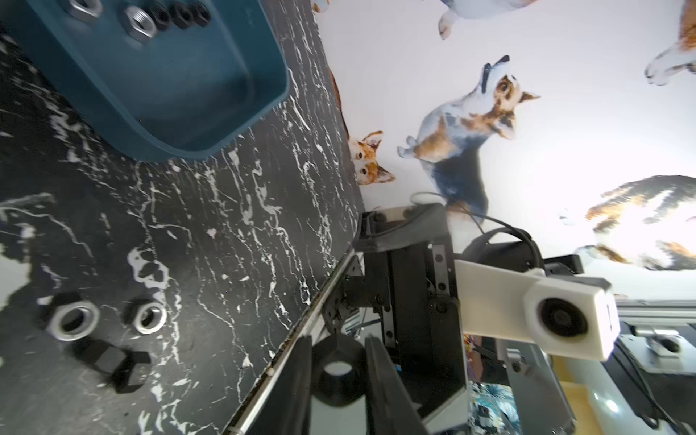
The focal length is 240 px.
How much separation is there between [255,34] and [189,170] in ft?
0.729

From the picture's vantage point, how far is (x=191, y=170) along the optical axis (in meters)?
0.267

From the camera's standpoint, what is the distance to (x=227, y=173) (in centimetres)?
30.7

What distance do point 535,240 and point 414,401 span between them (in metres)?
0.648

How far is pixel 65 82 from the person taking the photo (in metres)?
0.164

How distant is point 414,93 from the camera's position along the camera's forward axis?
622 millimetres

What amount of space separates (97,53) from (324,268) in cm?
39.8

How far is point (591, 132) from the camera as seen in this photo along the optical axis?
0.518 m

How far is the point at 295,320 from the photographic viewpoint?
38.3 cm

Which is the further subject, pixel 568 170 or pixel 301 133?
pixel 568 170

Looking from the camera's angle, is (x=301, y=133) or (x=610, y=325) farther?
(x=301, y=133)

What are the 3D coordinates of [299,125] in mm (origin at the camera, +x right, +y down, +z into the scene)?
(-79, -158, 472)

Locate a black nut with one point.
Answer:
(338,393)

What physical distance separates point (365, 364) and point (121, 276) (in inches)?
8.75

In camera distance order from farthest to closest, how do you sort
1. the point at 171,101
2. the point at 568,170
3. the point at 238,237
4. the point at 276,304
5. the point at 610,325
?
the point at 568,170 > the point at 276,304 > the point at 238,237 > the point at 171,101 > the point at 610,325

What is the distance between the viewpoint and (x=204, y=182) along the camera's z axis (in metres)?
0.279

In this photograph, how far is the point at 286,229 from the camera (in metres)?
0.394

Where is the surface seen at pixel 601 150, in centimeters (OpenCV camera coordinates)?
(56.0, -12.3, 52.0)
